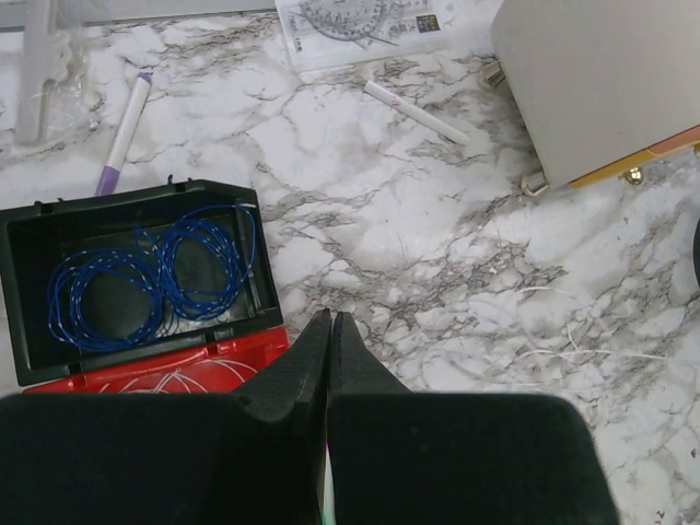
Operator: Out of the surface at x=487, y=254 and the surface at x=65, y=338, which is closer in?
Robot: It looks like the surface at x=65, y=338 is nearer.
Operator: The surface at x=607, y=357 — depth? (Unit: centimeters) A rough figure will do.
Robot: About 47 centimetres from the camera.
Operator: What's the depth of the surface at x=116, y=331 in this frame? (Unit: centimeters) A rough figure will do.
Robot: The depth is 36 centimetres.
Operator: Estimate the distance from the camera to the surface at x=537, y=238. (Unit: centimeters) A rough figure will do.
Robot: I'd estimate 47 centimetres.
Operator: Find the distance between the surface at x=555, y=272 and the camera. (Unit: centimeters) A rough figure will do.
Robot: The surface at x=555, y=272 sits about 47 centimetres away.
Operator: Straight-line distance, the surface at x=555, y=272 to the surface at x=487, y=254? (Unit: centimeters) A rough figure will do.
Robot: About 8 centimetres.
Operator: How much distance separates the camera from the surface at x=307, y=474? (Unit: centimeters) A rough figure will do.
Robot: It's about 6 centimetres away.
